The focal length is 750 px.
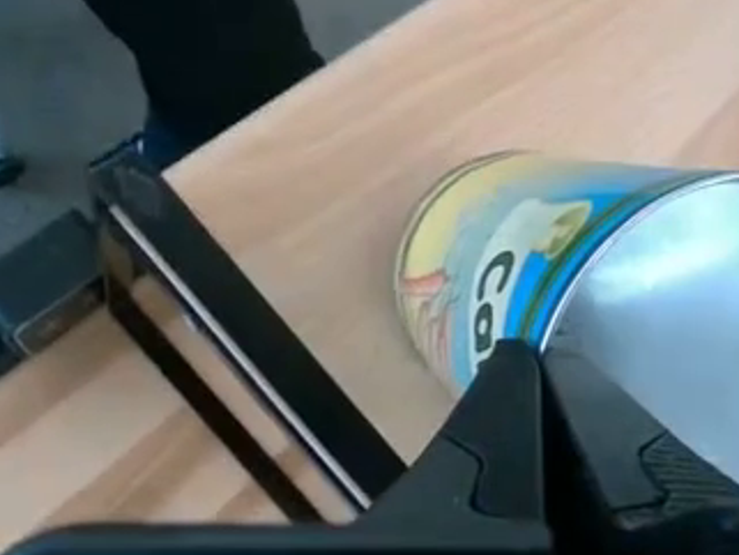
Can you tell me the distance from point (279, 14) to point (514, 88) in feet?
1.490

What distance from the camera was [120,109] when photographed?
99.9 cm

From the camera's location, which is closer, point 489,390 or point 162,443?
point 489,390

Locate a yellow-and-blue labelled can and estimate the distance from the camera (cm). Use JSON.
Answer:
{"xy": [668, 302], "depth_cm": 12.8}

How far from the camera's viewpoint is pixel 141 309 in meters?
0.326

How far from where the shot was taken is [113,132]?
99.4 centimetres

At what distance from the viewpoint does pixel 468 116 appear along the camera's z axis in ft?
0.703

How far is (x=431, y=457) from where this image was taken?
0.069 meters

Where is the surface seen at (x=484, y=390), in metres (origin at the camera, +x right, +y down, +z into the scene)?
(0.013, 0.013, 0.085)

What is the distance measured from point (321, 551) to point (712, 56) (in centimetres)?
25.6

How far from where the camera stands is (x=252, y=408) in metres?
0.331

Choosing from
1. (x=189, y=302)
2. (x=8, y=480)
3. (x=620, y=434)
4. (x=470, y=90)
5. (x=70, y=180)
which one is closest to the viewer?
(x=620, y=434)

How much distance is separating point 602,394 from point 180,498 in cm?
26.6

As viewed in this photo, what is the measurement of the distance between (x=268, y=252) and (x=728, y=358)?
0.369 feet

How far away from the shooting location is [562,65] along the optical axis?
8.90 inches

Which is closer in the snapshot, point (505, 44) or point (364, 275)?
point (364, 275)

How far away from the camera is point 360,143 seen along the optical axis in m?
0.204

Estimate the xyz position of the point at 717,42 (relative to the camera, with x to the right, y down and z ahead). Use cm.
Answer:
(12.1, -8.2, 24.5)
